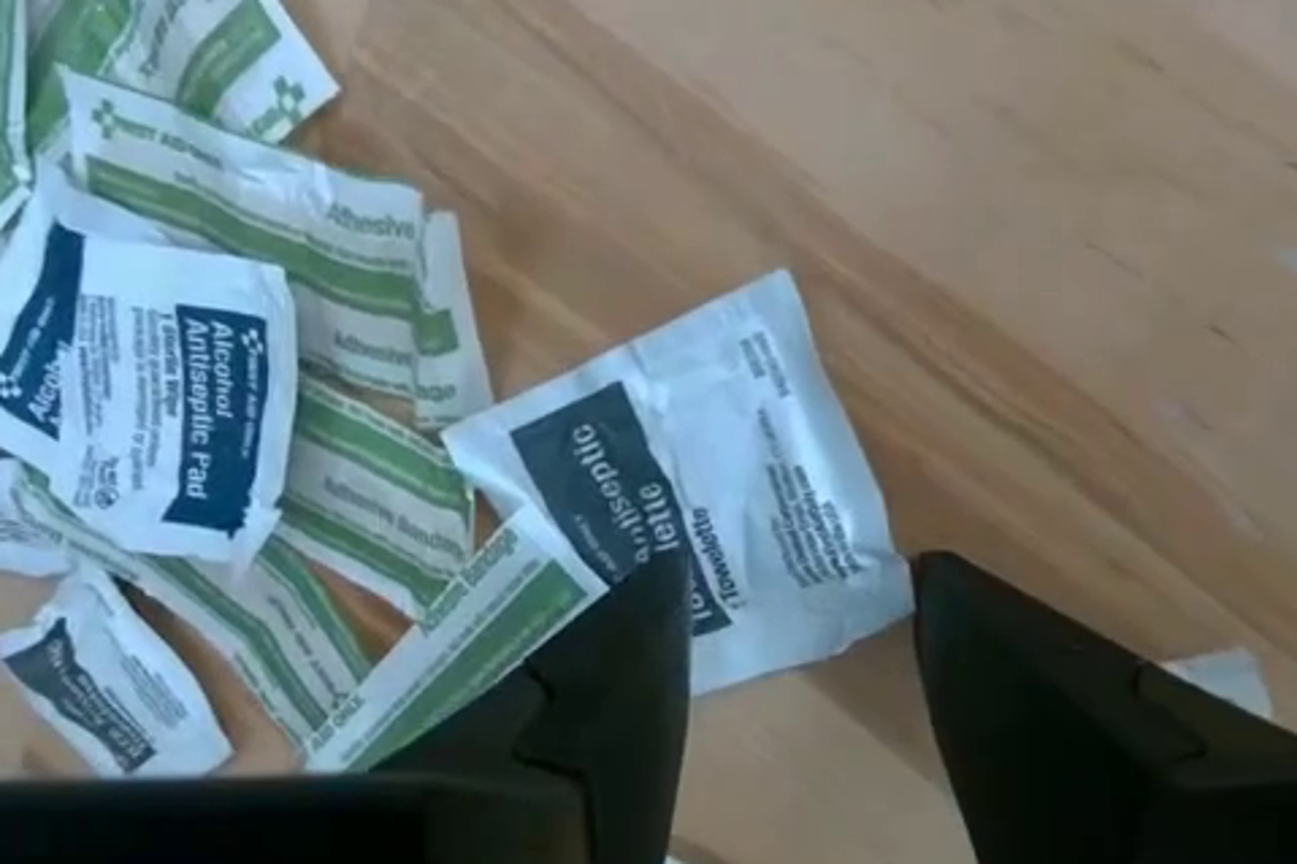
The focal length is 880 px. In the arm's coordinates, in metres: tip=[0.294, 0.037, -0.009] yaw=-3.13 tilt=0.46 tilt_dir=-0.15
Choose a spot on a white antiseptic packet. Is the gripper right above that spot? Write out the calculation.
White antiseptic packet: pixel (691, 499)
Where the gripper would land: (829, 567)
Offset right in the image ~ -0.020 m
Offset up in the image ~ 0.006 m
Image right, in the arm's axes = (cos(yaw), sin(yaw)) = (cos(-3.13), sin(-3.13)) = (-1.000, -0.012)
Image up, in the arm's axes = (-sin(yaw), cos(yaw)) = (0.012, -1.000)
Move = offset right * image right + offset up * image up = -0.020 * (-1.000, -0.012) + 0.006 * (0.012, -1.000) = (0.020, -0.006) m
Goal = tip + move = (0.294, 0.037) + (0.020, -0.006) = (0.314, 0.031) m
Distance to move = sqrt(0.020**2 + (-0.006)**2) = 0.021 m
Lined up (within 0.02 m)? 0.021 >= 0.02, so no
